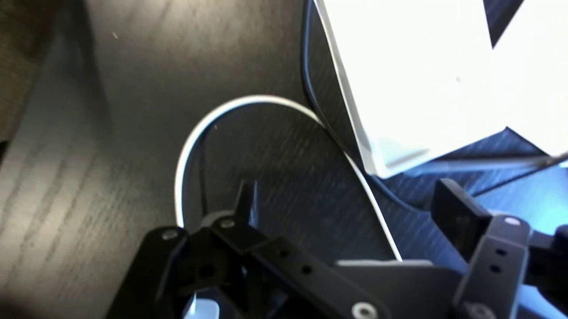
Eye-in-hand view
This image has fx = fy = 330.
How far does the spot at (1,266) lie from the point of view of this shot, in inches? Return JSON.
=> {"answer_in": 8.1}
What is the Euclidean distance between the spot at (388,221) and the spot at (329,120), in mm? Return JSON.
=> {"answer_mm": 89}
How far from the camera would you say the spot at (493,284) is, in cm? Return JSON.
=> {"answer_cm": 7.8}
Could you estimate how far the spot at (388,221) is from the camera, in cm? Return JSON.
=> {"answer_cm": 23.8}
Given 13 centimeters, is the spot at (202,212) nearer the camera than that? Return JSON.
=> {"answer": false}
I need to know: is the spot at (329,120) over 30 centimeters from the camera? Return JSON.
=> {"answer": false}
